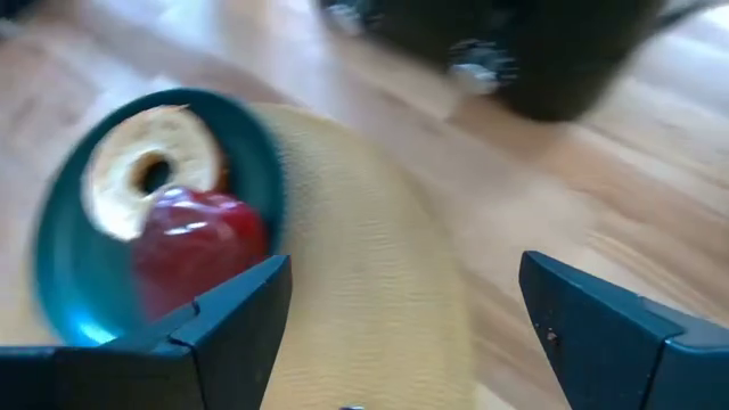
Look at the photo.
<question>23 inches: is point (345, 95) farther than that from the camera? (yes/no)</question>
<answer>no</answer>
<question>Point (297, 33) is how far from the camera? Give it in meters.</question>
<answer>The distance between the lens and point (297, 33) is 0.319 meters.</answer>
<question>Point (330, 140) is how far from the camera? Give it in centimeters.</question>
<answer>Point (330, 140) is at a depth of 28.0 centimeters.</answer>
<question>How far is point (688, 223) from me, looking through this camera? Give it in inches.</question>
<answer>The camera is separated from point (688, 223) by 8.6 inches.</answer>
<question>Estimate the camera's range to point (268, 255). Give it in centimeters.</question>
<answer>In this image, the depth of point (268, 255) is roughly 22.9 centimeters.</answer>
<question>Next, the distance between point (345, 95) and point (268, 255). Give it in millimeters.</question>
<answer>Point (268, 255) lies at a distance from point (345, 95) of about 141 millimeters.</answer>
